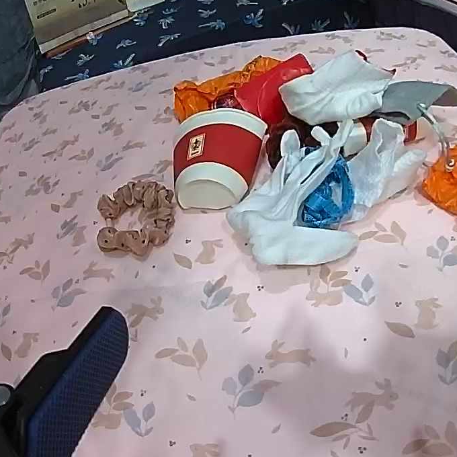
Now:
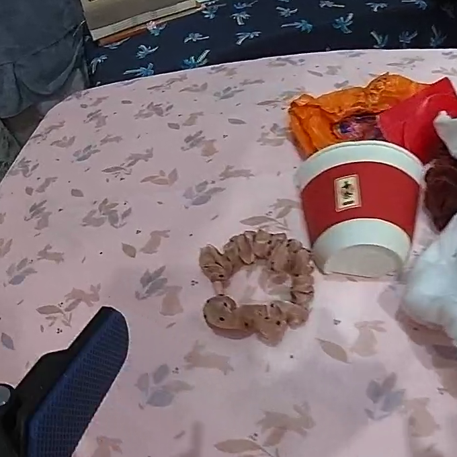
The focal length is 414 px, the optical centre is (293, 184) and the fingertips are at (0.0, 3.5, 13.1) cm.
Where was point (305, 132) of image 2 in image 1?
[184, 109]
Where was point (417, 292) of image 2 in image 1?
[234, 212]
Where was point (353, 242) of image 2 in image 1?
[191, 179]
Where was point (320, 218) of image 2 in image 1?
[179, 167]
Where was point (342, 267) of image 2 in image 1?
[195, 202]
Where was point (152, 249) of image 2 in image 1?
[70, 205]
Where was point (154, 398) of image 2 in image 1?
[61, 301]
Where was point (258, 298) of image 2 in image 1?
[135, 228]
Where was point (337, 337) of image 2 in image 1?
[186, 252]
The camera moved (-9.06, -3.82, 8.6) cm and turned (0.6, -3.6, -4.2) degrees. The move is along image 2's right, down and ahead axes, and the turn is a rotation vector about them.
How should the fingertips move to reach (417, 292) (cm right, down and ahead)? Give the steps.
Match in image 1: (234, 212)
Lens distortion: large, but it has little effect on this depth
Corrected for the turn = (234, 212) rotated by (-0.6, 3.6, 4.2) degrees = (258, 213)
Shift in x = 258 - 417 = -159 px
Pixels from centre = 258 - 293 = -35 px
Depth = (focal length * move right - pixels from centre * move ahead) / shift = (414 * (-9.06) - (-35) * 8.6) / (-159) = (-3750.84 - (-301)) / (-159) = -3449.84 / (-159) = 21.7 cm
Right of the camera ≈ 6.8 cm
Down from the camera ≈ 6.0 cm
From the fingertips = (right, down, depth) - fingertips = (6.8, 6.0, 21.7) - (0.0, 3.5, 13.1) = (6.8, 2.5, 8.6) cm
Between the fingers? no
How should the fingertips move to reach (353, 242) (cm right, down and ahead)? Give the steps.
Match in image 1: (191, 179)
Lens distortion: small
Corrected for the turn = (191, 179) rotated by (-0.6, 3.6, 4.2) degrees = (219, 177)
Shift in x = 219 - 353 = -134 px
Pixels from centre = 219 - 293 = -74 px
Depth = (focal length * move right - pixels from centre * move ahead) / shift = (414 * (-9.06) - (-74) * 8.6) / (-134) = (-3750.84 - (-636.4)) / (-134) = -3114.44 / (-134) = 23.2 cm
Right of the camera = (x - centre x) * depth / focal length = (353 - 293) * 23.2 / 414 = 3.4 cm
Down from the camera = (y - centre y) * depth / focal length = (242 - 184) * 23.2 / 414 = 3.3 cm
From the fingertips = (right, down, depth) - fingertips = (3.4, 3.3, 23.2) - (0.0, 3.5, 13.1) = (3.4, -0.2, 10.1) cm
Between the fingers? no
